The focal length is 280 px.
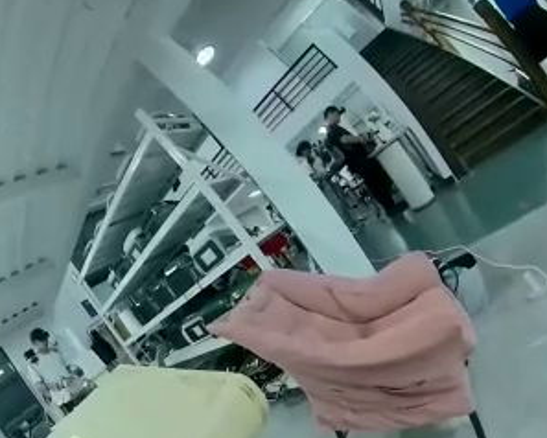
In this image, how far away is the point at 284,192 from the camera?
1865 mm

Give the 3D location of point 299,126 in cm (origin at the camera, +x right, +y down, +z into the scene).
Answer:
(68.5, -227.7, 743.8)

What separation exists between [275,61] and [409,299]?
724.4 centimetres

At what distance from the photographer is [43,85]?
168.4 cm

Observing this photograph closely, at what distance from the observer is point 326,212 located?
1.953 meters

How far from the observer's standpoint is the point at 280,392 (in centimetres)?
161.0

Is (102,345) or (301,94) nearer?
(102,345)

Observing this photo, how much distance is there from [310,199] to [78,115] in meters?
2.155

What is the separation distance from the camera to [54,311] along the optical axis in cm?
426.5

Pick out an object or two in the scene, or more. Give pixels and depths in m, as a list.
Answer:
- pink padded chair (380,339): 0.746 m
- book (161,418): 0.145 m

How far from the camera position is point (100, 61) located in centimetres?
201.3

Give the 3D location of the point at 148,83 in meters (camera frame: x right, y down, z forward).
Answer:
(-1.013, -1.289, 2.399)

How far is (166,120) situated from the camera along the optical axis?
66.74 inches

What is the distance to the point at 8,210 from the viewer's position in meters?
2.131

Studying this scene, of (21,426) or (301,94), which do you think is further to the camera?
(301,94)

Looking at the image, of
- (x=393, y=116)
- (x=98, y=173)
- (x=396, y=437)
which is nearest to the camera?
(x=396, y=437)

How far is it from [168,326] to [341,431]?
1.898 meters

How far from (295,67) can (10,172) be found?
21.710 feet
